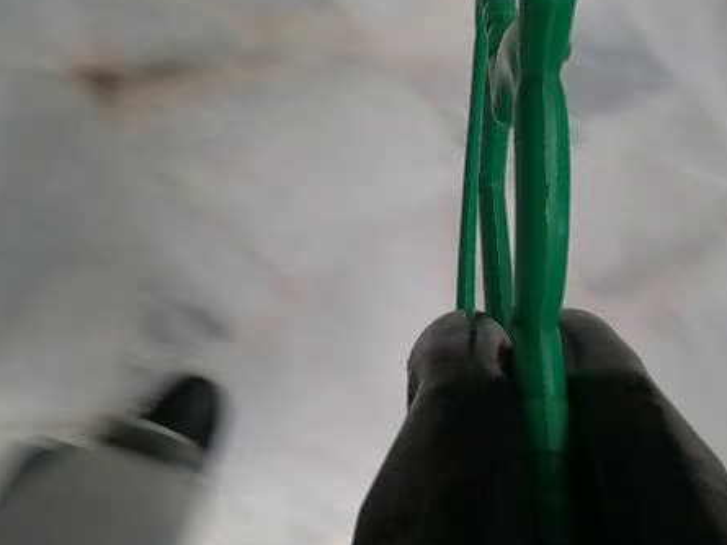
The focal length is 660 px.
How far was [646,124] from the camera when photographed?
72.6 centimetres

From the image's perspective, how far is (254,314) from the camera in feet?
1.993

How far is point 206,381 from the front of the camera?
587mm

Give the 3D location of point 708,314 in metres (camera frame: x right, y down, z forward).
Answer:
(0.399, 0.048, 0.732)

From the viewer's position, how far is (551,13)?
6.7 cm

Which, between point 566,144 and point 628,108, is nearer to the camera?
point 566,144

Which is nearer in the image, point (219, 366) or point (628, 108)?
point (219, 366)

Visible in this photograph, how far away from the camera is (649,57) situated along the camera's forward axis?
728 millimetres

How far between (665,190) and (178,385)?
1.832 ft

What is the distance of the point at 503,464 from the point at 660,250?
74.4 centimetres

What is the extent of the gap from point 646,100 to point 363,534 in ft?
2.525

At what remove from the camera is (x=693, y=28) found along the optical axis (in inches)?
28.94

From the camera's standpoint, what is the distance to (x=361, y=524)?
0.061 m

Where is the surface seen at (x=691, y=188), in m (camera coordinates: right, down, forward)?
(0.376, -0.096, 0.732)

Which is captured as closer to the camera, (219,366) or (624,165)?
(219,366)

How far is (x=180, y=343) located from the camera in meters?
0.592
